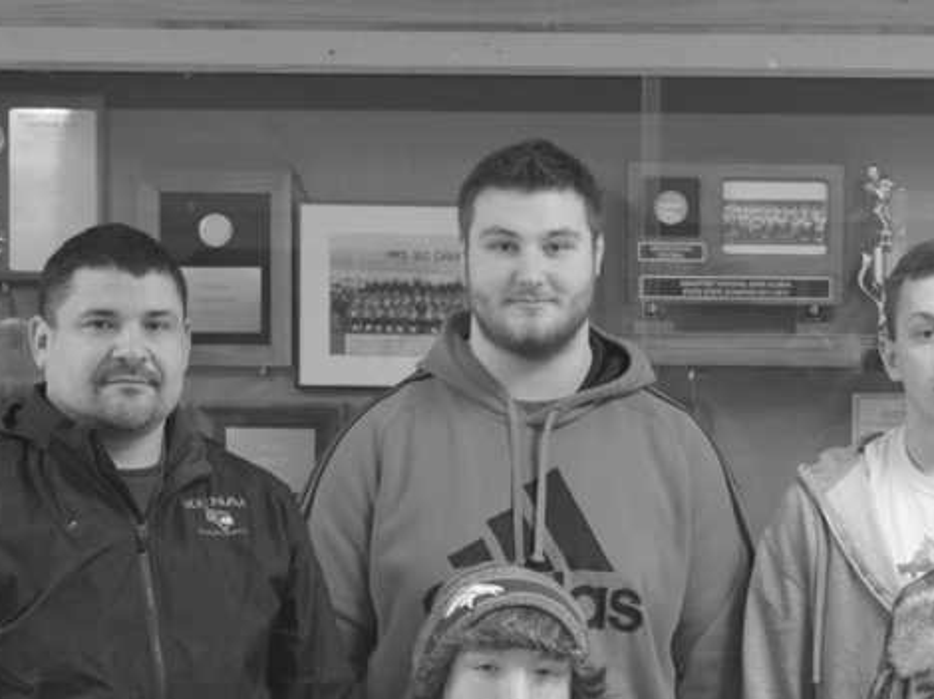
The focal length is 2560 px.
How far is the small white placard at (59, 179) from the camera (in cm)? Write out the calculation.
Edges: (38, 107), (38, 270)
Real size ~ 30.7 cm
Size in the image = 270 - 107 = 163 px
Distance = focal length * real size / size in the image = 2560 * 30.7 / 163 = 482.2 cm
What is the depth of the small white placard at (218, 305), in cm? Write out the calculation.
Edges: (188, 300), (264, 300)
Real size ~ 14.3 cm
Size in the image = 264 - 188 = 76 px
Distance = focal length * real size / size in the image = 2560 * 14.3 / 76 = 481.7 cm
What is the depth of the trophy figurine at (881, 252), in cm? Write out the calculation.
Edges: (888, 175), (878, 339)
Real size ~ 31.1 cm
Size in the image = sqrt((888 - 878)**2 + (339 - 175)**2) = 164 px
Distance = focal length * real size / size in the image = 2560 * 31.1 / 164 = 485.5 cm
